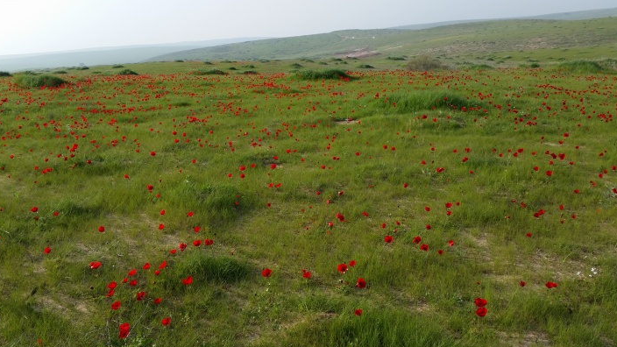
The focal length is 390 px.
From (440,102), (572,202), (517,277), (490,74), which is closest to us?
(517,277)

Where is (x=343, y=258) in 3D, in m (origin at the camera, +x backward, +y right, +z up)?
(-4.73, 0.42, -1.03)

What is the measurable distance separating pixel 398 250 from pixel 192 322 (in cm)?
257

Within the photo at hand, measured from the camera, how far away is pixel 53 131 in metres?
10.6

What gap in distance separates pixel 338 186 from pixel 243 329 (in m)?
3.74

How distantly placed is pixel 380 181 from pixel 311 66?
110 ft

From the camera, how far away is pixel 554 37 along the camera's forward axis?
79847 millimetres

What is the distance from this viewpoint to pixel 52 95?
1629 centimetres

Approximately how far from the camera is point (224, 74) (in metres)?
28.4

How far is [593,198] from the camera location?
635 cm

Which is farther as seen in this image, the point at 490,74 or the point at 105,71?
the point at 105,71

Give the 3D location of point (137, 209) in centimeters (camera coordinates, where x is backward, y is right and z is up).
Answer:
(-602, -268, -57)

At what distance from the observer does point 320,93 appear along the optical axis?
17.2 metres

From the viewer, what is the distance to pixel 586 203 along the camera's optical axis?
6.22 meters

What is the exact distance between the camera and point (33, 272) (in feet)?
14.2

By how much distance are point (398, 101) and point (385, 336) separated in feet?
34.4

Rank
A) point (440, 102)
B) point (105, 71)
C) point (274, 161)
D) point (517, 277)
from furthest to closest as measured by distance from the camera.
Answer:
point (105, 71), point (440, 102), point (274, 161), point (517, 277)

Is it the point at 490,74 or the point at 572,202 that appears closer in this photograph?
the point at 572,202

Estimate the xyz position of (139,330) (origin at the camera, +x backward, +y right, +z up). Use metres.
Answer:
(-3.48, -1.52, -1.41)

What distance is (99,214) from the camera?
585cm

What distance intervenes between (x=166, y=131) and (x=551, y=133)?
10.3 metres

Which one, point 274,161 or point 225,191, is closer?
point 225,191

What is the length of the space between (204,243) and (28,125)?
971 cm
